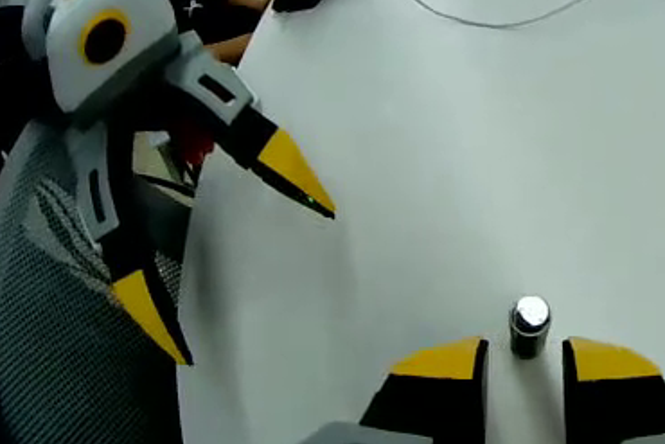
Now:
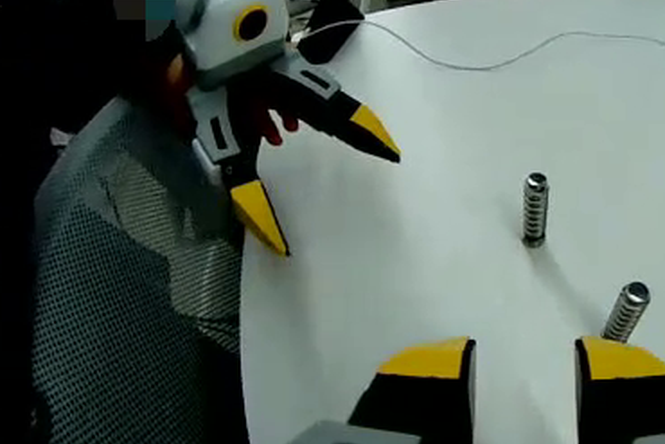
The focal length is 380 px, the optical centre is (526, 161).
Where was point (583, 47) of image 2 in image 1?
[638, 7]
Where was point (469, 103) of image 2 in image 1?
[475, 85]
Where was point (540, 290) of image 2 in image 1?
[528, 429]
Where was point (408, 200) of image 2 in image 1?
[367, 252]
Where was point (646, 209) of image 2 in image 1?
out of view
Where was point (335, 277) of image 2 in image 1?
[271, 359]
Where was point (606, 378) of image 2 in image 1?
on the gripper
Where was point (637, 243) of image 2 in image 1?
out of view
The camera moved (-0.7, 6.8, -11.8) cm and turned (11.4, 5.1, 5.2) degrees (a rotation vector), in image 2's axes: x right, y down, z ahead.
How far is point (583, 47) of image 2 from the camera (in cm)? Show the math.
Same point in image 1: (638, 7)
Lens distortion: too large to triangulate
Estimated depth: about 54.9 cm
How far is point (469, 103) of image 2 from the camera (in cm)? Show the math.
Same point in image 1: (475, 85)
Lens distortion: small
With the camera's turn undone = (475, 85) rotated by (-11.4, -5.1, -5.2) degrees = (438, 167)
Disparity in y = 167 - 103 = 64 px
Pixels from centre = 167 - 161 = 6 px
Depth = (focal length * move down - pixels from centre * move ahead) / disparity = (380 * 6.8 - 6 * (-11.8)) / 64 = (2584 - (-70.8)) / 64 = 2654.8 / 64 = 41.5 cm
